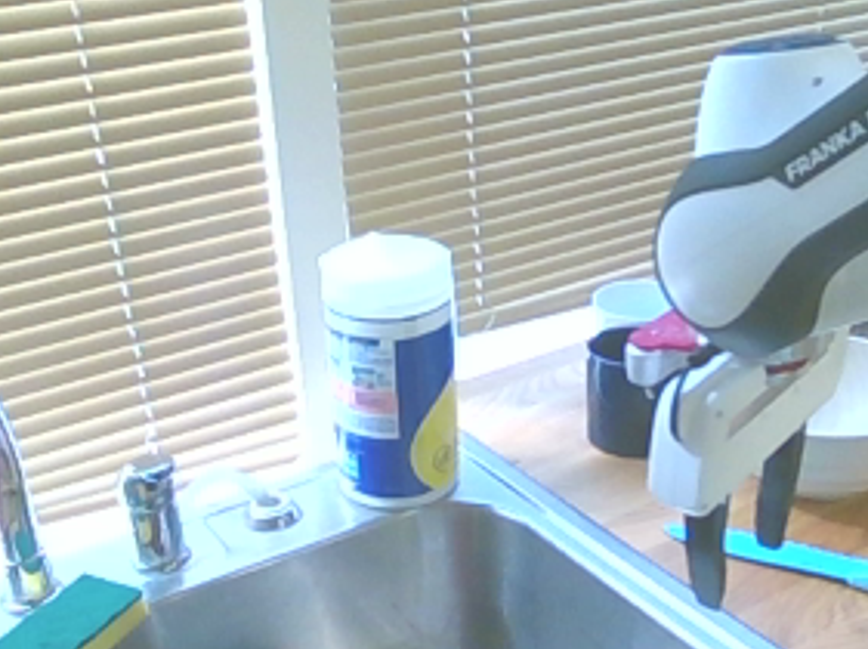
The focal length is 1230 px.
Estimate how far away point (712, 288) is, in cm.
57.1
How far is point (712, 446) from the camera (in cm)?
69.0
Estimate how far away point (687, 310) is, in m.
0.591
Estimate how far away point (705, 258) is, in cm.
57.0
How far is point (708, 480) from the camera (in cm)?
69.7
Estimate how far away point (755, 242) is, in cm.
55.0
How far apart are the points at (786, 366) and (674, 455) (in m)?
0.094
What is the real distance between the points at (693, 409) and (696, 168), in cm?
15.5
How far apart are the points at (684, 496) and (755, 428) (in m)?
0.072
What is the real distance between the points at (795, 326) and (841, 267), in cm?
4.0
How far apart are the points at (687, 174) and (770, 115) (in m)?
0.090
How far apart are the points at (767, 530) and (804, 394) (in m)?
0.111
